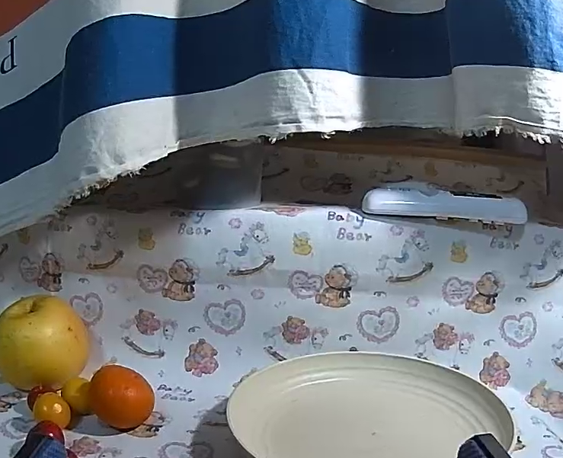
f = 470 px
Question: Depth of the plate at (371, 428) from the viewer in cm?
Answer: 29.9

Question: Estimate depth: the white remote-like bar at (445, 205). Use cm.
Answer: 36.3

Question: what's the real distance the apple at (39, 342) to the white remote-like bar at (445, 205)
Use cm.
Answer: 34.0

